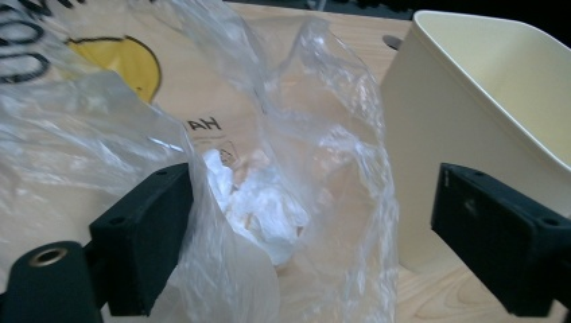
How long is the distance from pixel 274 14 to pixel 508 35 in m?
0.315

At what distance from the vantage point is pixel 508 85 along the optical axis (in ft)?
0.902

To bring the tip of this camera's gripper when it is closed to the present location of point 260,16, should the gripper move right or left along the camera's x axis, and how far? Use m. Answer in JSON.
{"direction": "left", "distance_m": 0.048}

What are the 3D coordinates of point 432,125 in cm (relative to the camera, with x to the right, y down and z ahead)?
(9.6, -2.3, 18.9)

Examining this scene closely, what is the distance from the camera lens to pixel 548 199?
0.141 metres

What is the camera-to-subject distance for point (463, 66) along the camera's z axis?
0.261 meters

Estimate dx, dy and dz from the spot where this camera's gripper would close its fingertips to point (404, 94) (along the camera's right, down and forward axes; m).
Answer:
(0.075, -0.055, 0.095)

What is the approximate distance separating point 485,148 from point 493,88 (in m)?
0.169

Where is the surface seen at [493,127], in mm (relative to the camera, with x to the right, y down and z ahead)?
(109, -18, 152)

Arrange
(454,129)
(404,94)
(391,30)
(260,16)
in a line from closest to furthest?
(454,129) < (404,94) < (260,16) < (391,30)

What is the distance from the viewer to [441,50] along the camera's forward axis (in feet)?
0.563

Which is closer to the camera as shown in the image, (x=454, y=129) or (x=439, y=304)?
(x=454, y=129)

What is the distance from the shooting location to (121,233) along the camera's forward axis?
6.0cm

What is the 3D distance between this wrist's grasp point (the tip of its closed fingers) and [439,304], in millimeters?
195

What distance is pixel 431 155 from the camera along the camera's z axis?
0.643 feet

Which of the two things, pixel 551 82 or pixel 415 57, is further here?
pixel 551 82

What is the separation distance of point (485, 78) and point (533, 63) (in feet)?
0.118

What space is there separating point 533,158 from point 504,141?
0.015m

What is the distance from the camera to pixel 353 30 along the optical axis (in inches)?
19.39

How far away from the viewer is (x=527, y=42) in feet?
0.835

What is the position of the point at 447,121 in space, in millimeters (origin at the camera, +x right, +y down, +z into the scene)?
(99, -25, 178)

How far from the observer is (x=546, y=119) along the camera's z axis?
9.95 inches

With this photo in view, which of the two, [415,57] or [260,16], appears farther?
[260,16]

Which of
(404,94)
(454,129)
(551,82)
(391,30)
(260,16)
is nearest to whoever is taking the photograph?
(454,129)

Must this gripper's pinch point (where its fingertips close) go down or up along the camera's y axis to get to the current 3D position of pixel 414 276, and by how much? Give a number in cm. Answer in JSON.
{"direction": "down", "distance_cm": 8.8}

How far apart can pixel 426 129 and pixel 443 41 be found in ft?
0.290
